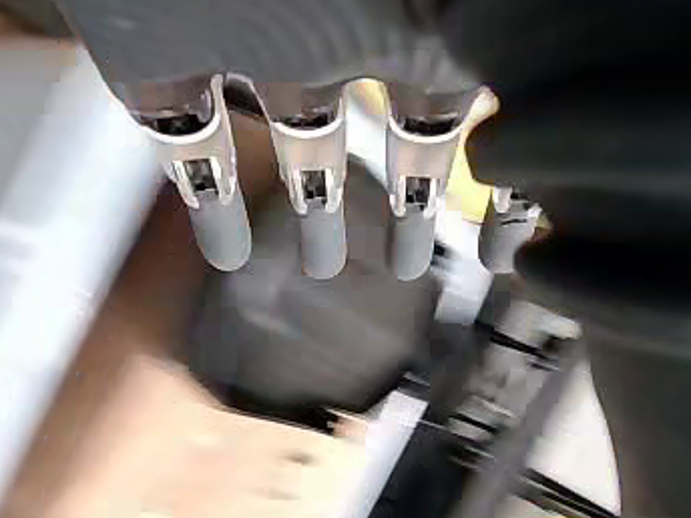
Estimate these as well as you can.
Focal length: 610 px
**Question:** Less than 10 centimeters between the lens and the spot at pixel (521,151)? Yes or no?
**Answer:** yes

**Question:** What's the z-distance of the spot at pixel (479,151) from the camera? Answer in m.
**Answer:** about 0.074 meters

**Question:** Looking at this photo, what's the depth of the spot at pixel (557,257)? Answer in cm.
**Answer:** about 6.5 centimeters

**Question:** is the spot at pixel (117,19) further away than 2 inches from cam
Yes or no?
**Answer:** yes

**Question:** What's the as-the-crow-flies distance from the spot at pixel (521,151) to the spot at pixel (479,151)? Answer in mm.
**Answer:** about 11 millimeters

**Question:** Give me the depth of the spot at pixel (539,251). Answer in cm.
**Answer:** about 6.9 centimeters

